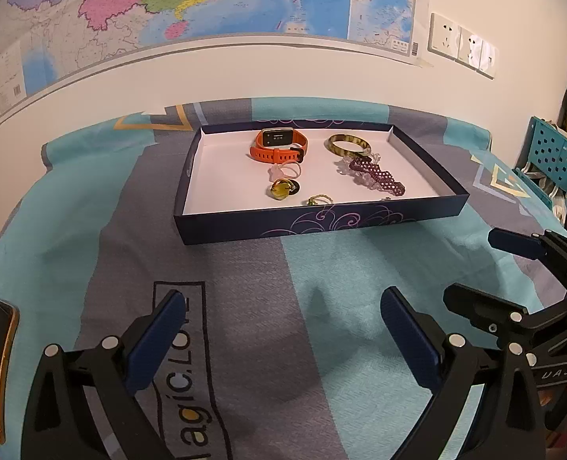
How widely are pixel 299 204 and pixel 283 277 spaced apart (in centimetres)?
8.3

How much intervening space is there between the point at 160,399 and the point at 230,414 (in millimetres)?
42

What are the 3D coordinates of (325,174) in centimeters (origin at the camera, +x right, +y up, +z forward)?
(4.8, 6.3, 26.9)

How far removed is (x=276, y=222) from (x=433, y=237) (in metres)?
0.15

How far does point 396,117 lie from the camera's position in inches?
15.66

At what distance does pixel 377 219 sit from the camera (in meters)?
0.21

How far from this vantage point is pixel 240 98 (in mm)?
351

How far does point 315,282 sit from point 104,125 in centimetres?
42.2

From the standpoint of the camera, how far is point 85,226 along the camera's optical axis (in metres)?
0.19

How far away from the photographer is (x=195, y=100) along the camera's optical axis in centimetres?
34.0

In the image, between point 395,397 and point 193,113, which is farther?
point 193,113

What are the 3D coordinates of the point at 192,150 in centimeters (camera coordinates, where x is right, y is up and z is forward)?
(-10.3, 8.9, 25.0)

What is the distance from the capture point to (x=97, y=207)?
0.706 feet

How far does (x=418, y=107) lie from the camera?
404 millimetres

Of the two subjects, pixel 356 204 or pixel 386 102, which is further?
pixel 386 102

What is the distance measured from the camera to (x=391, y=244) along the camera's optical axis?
0.20 metres
